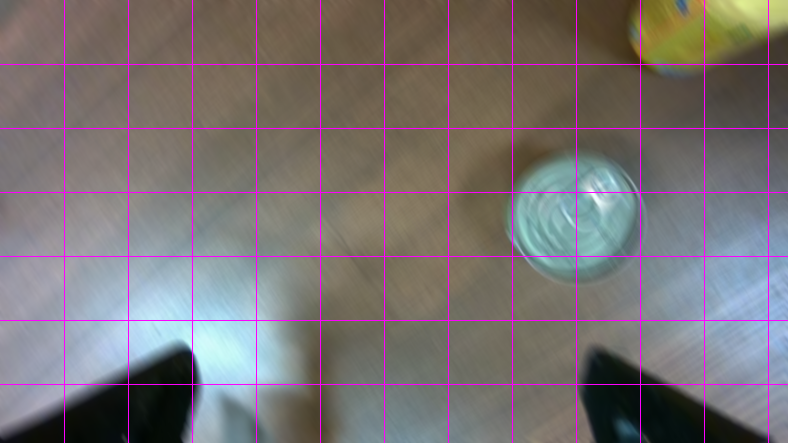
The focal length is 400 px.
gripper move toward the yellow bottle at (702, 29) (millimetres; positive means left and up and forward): -150, 76, 142
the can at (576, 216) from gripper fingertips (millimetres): 188
